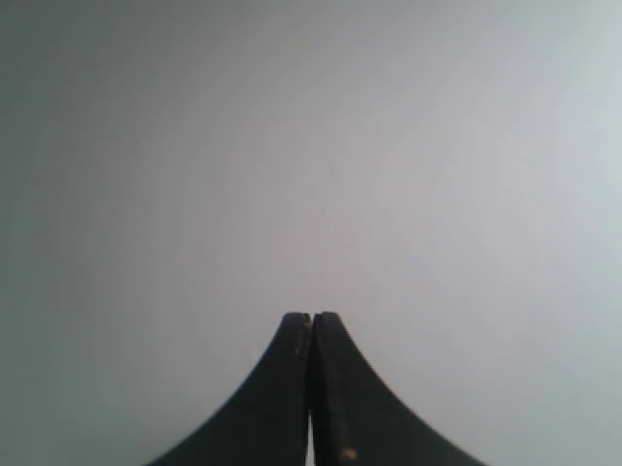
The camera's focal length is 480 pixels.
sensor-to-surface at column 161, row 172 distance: 43.8 centimeters
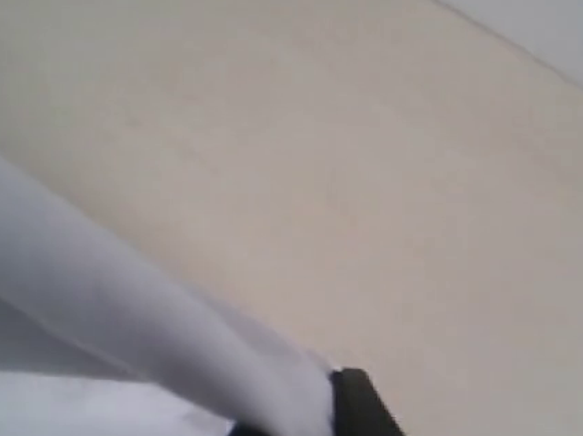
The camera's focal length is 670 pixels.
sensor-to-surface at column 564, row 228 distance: 26.6 centimeters
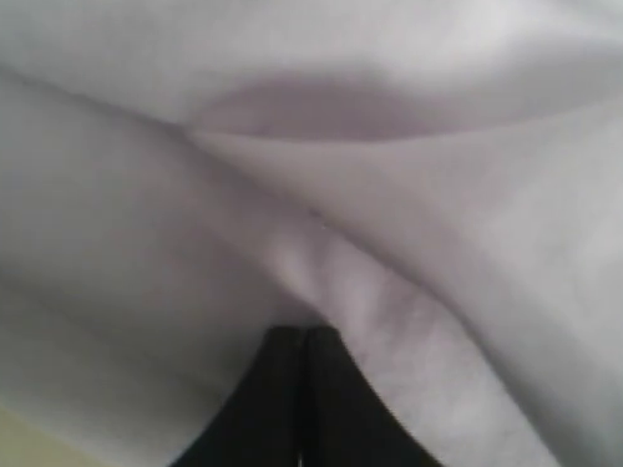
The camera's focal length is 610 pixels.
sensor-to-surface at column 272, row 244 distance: 11.9 centimeters
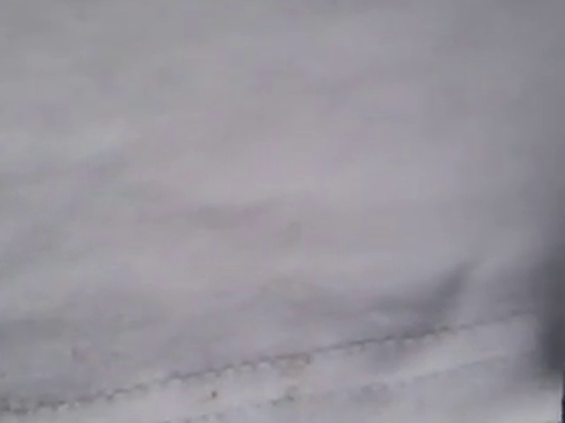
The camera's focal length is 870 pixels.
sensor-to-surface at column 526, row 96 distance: 12.9 centimeters
